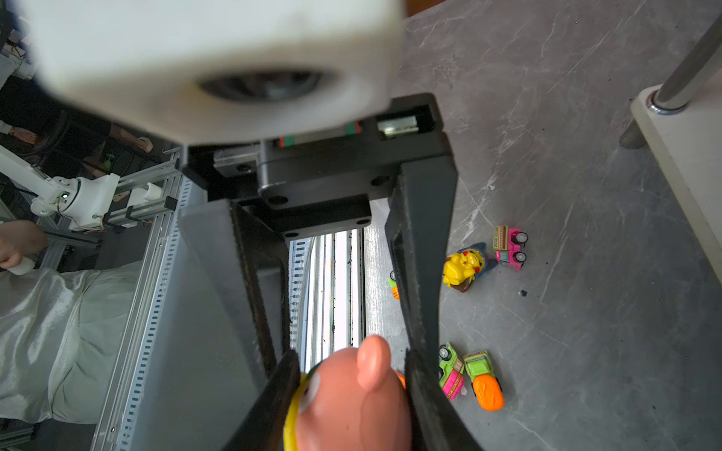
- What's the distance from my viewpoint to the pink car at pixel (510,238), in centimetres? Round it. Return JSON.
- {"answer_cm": 31}
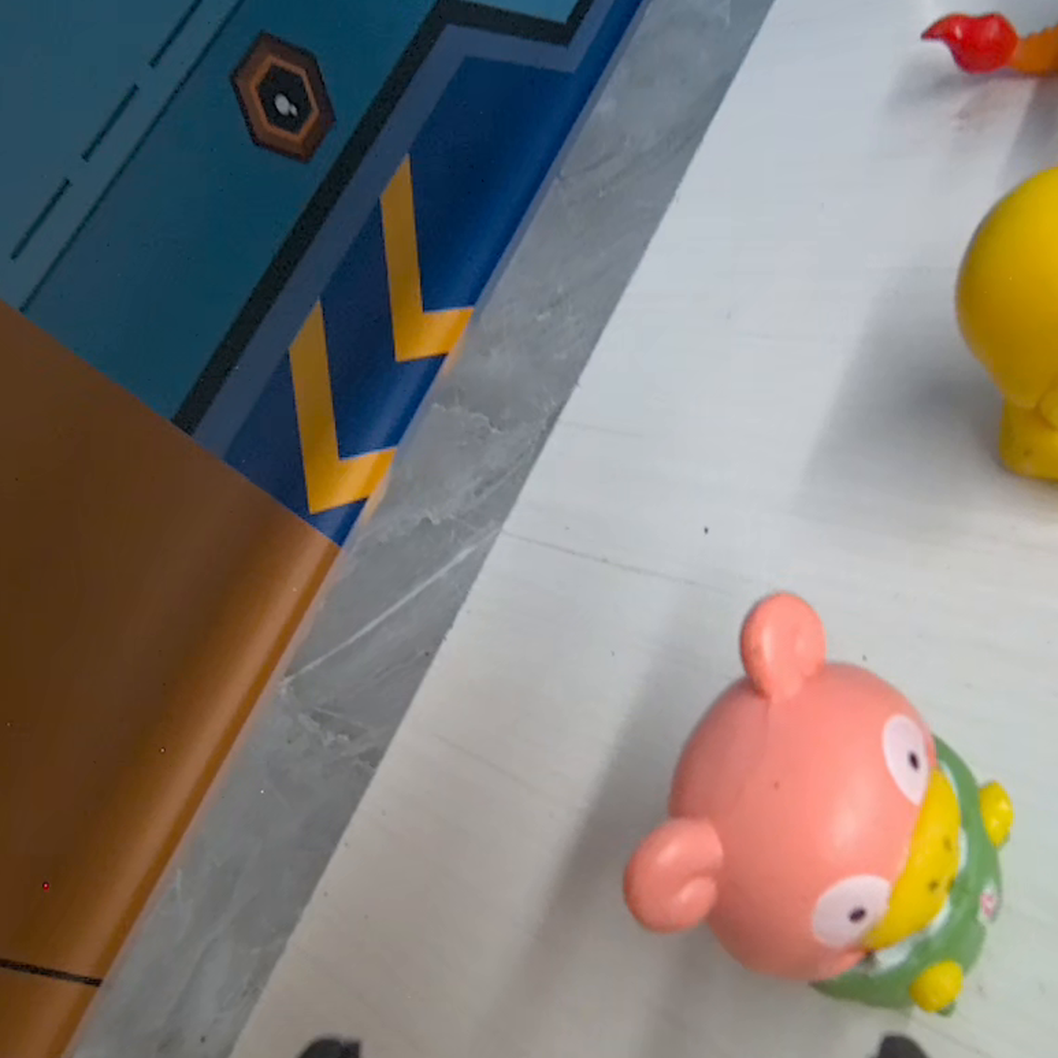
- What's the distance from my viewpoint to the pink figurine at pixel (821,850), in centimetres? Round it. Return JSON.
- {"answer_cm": 11}
